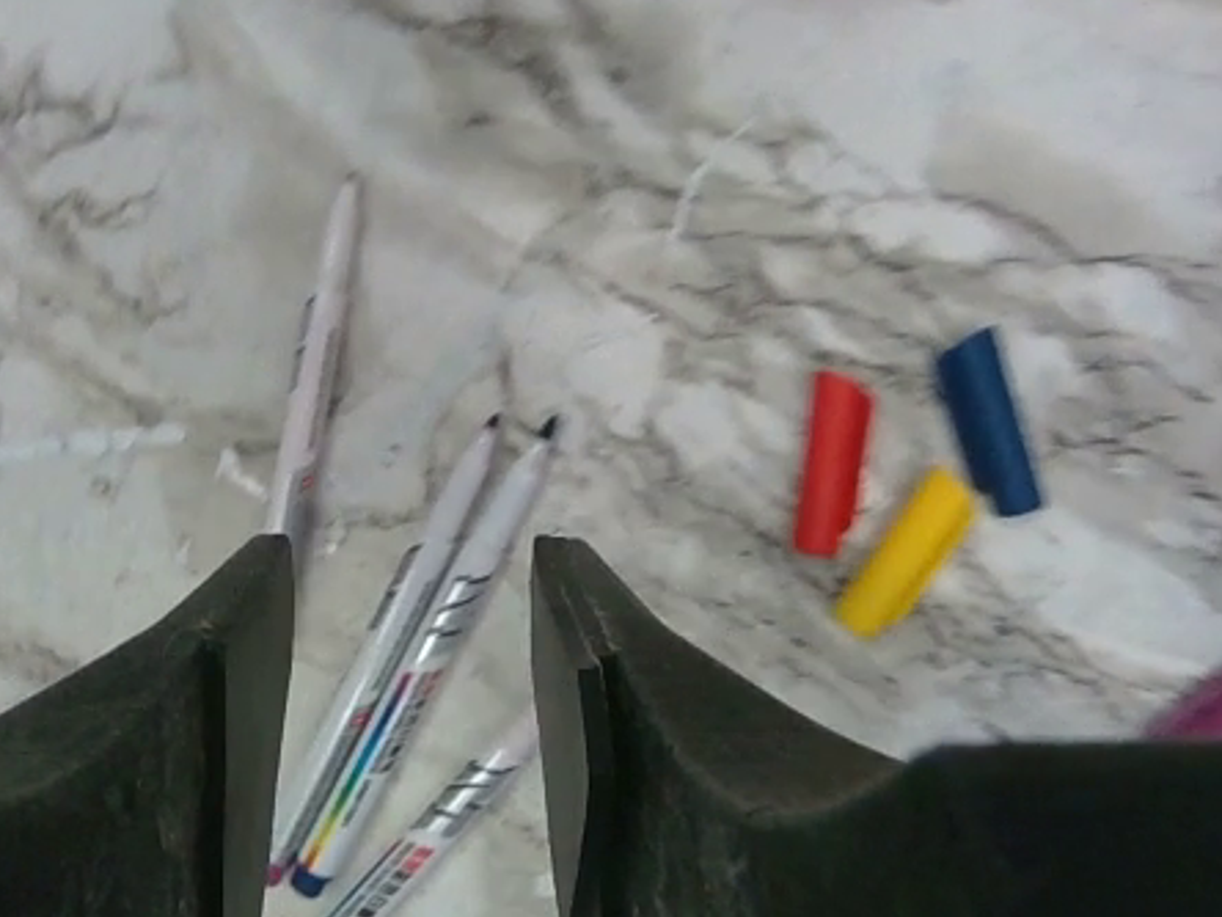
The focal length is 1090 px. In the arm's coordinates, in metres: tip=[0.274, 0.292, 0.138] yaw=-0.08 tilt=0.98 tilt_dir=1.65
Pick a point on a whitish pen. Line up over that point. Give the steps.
Whitish pen: at (472, 579)
Going straight down, the gripper lands at: (541, 534)
Error right in the image ≈ -0.016 m
Error up in the image ≈ -0.010 m
Image right, in the arm's axes = (cos(yaw), sin(yaw)) = (cos(-0.08), sin(-0.08)) = (0.997, -0.080)
Image up, in the arm's axes = (-sin(yaw), cos(yaw)) = (0.080, 0.997)
Move = error right · image right + error up · image up = -0.016 · (0.997, -0.080) + (-0.010) · (0.080, 0.997) = (-0.017, -0.009) m
New position = tip + move = (0.274, 0.292) + (-0.017, -0.009) = (0.257, 0.283) m
Length of the move = √((-0.017)² + (-0.009)²) = 0.019 m
Lined up already (within 0.02 m)? 0.019 < 0.02, so yes
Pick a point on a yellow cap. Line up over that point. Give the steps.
Yellow cap: at (937, 513)
Going straight down, the gripper lands at: (541, 534)
Error right in the image ≈ 0.090 m
Error up in the image ≈ 0.005 m
Image right, in the arm's axes = (cos(yaw), sin(yaw)) = (cos(-0.08), sin(-0.08)) = (0.997, -0.080)
Image up, in the arm's axes = (-sin(yaw), cos(yaw)) = (0.080, 0.997)
Move = error right · image right + error up · image up = 0.090 · (0.997, -0.080) + 0.005 · (0.080, 0.997) = (0.090, -0.002) m
New position = tip + move = (0.274, 0.292) + (0.090, -0.002) = (0.364, 0.290) m
Length of the move = √(0.090² + (-0.002)²) = 0.090 m
Lined up already (within 0.02 m)? 0.090 ≥ 0.02, so no
